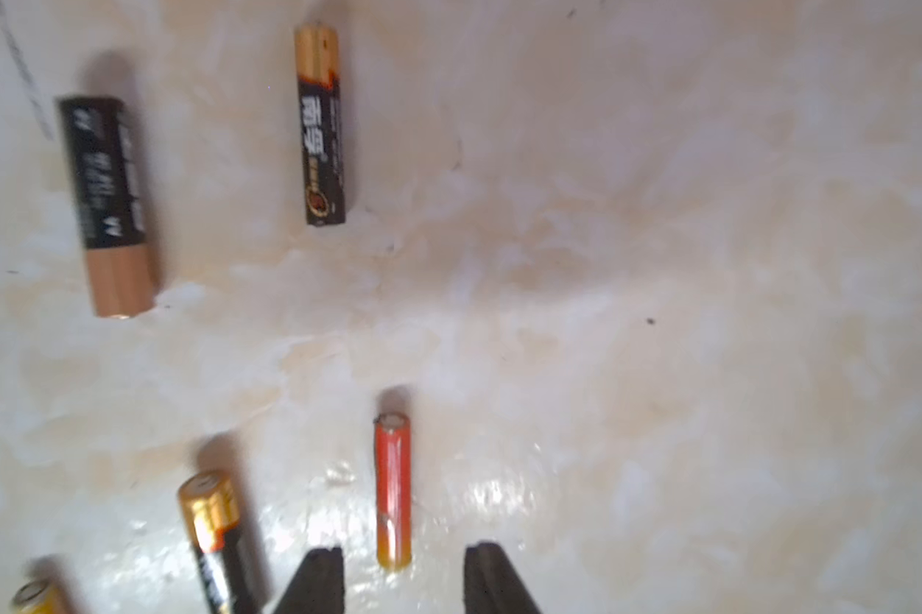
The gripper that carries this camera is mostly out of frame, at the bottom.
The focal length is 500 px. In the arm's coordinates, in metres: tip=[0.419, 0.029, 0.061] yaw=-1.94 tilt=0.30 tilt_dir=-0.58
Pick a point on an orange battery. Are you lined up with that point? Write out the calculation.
Orange battery: pixel (37, 604)
Spot straight below the gripper: (390, 472)
Error right in the picture ≈ -0.102 m
Error up in the picture ≈ -0.038 m
Picture right, in the arm's axes = (cos(yaw), sin(yaw)) = (cos(-1.94), sin(-1.94)) = (-0.361, -0.933)
Picture up, in the arm's axes = (-sin(yaw), cos(yaw)) = (0.933, -0.361)
Move = error right × picture right + error up × picture up = -0.102 × (-0.361, -0.933) + (-0.038) × (0.933, -0.361) = (0.001, 0.109) m
Goal = tip + move = (0.419, 0.029) + (0.001, 0.109) = (0.420, 0.138) m
Length of the move = √(0.001² + 0.109²) = 0.109 m
Lined up (within 0.02 m)? 0.109 ≥ 0.02, so no
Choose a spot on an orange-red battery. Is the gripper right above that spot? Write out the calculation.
Orange-red battery: pixel (391, 426)
Spot straight below the gripper: (390, 472)
Error right in the picture ≈ -0.001 m
Error up in the picture ≈ 0.013 m
Picture right, in the arm's axes = (cos(yaw), sin(yaw)) = (cos(-1.94), sin(-1.94)) = (-0.361, -0.933)
Picture up, in the arm's axes = (-sin(yaw), cos(yaw)) = (0.933, -0.361)
Move = error right × picture right + error up × picture up = -0.001 × (-0.361, -0.933) + 0.013 × (0.933, -0.361) = (0.012, -0.004) m
Goal = tip + move = (0.419, 0.029) + (0.012, -0.004) = (0.431, 0.025) m
Length of the move = √(0.012² + (-0.004)²) = 0.013 m
Lined up (within 0.02 m)? 0.013 < 0.02, so yes
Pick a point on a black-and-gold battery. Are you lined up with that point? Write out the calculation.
Black-and-gold battery: pixel (210, 493)
Spot straight below the gripper: (390, 472)
Error right in the picture ≈ -0.050 m
Error up in the picture ≈ -0.004 m
Picture right, in the arm's axes = (cos(yaw), sin(yaw)) = (cos(-1.94), sin(-1.94)) = (-0.361, -0.933)
Picture up, in the arm's axes = (-sin(yaw), cos(yaw)) = (0.933, -0.361)
Move = error right × picture right + error up × picture up = -0.050 × (-0.361, -0.933) + (-0.004) × (0.933, -0.361) = (0.014, 0.048) m
Goal = tip + move = (0.419, 0.029) + (0.014, 0.048) = (0.433, 0.077) m
Length of the move = √(0.014² + 0.048²) = 0.050 m
Lined up (within 0.02 m)? 0.050 ≥ 0.02, so no
